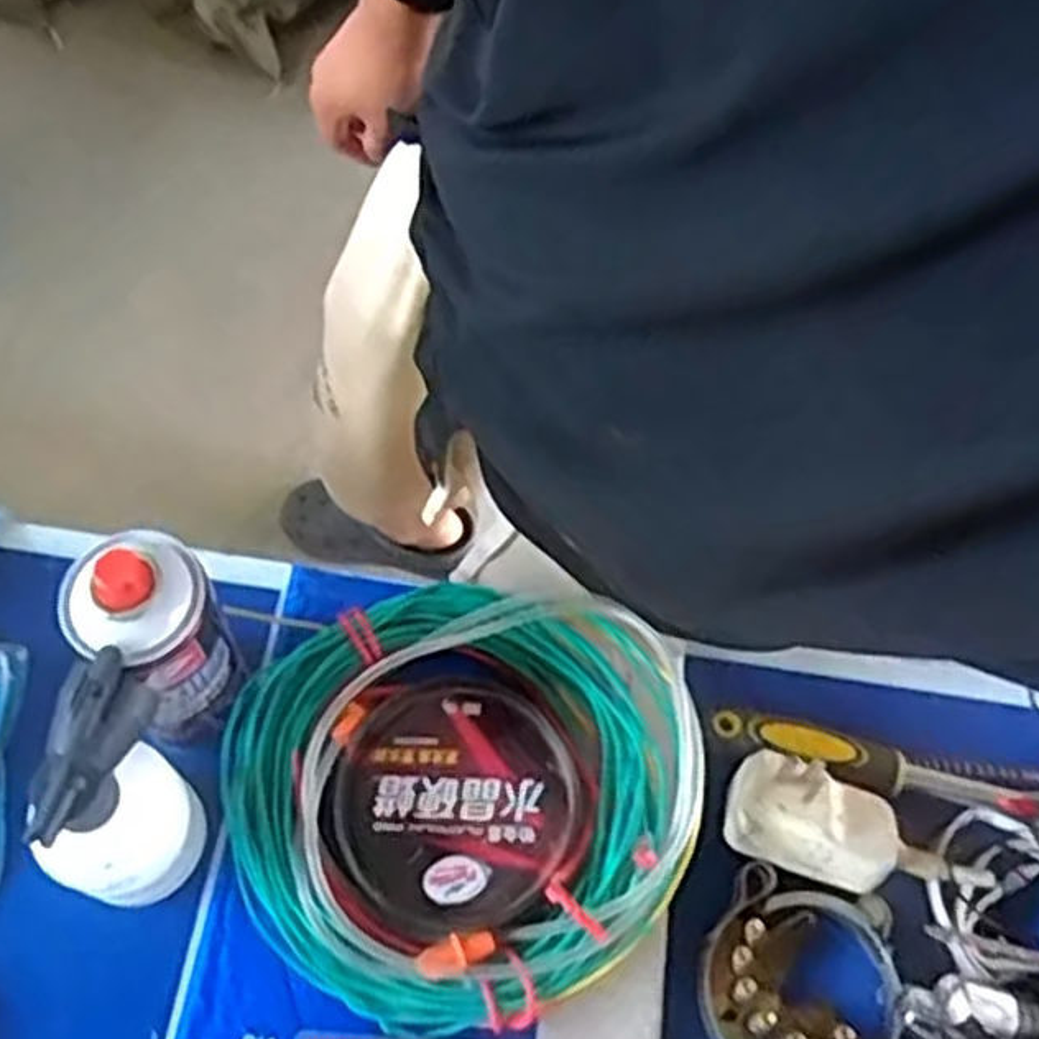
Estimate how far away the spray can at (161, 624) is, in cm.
52.5
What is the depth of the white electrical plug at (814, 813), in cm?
57.2
